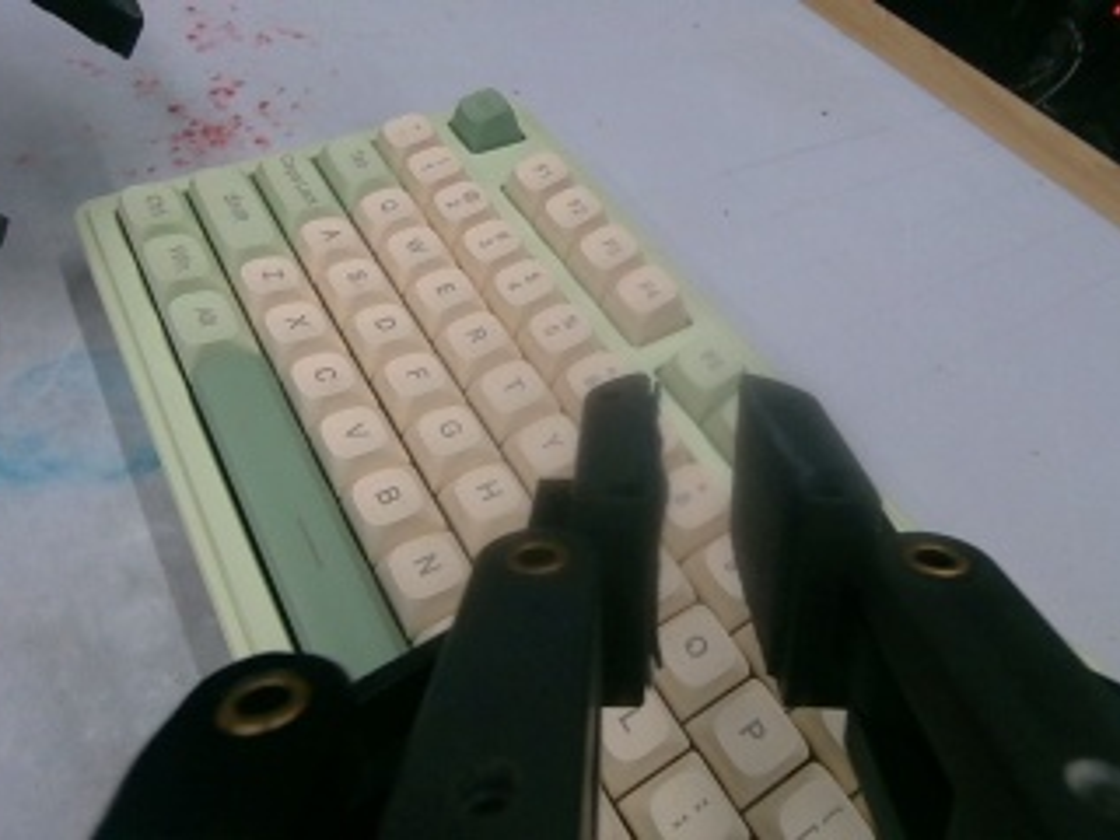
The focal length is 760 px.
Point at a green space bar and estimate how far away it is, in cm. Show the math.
Pixel: (320, 579)
Edges: (248, 529), (327, 491)
Size in the image = √((327 - 248)² + (529 - 491)²) = 88 px
Real size ≈ 1.7 cm
Depth = focal length · real size / size in the image = 760 · 1.7 / 88 = 14.7 cm
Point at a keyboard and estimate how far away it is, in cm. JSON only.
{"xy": [383, 288], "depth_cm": 20.2}
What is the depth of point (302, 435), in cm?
17.6
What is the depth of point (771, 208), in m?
0.306
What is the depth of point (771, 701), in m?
0.147
